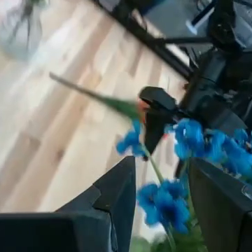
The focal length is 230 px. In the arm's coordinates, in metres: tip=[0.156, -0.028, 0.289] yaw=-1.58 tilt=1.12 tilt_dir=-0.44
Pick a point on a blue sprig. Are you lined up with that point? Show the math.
Blue sprig: pixel (196, 151)
Where the gripper would land if it went straight down: (0, 241)
Offset right in the image ≈ 0.084 m
Offset up in the image ≈ 0.054 m
Image right, in the arm's axes = (cos(yaw), sin(yaw)) = (cos(-1.58), sin(-1.58)) = (-0.009, -1.000)
Image up, in the arm's axes = (-sin(yaw), cos(yaw)) = (1.000, -0.009)
Move = offset right × image right + offset up × image up = 0.084 × (-0.009, -1.000) + 0.054 × (1.000, -0.009) = (0.053, -0.084) m
New position = tip + move = (0.156, -0.028) + (0.053, -0.084) = (0.209, -0.112) m
Length of the move = √(0.053² + (-0.084)²) = 0.099 m
Lined up (within 0.02 m)? 0.099 ≥ 0.02, so no
